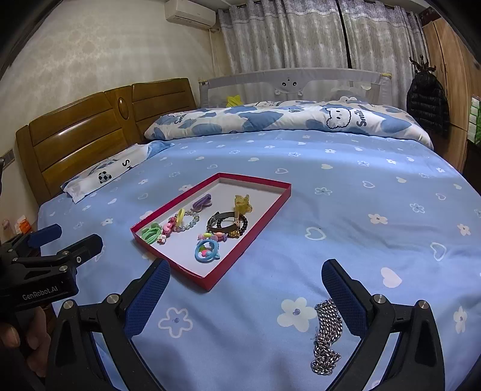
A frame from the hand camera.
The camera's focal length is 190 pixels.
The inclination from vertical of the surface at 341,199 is 90°.
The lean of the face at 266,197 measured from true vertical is 87°.
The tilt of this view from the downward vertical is 62°.
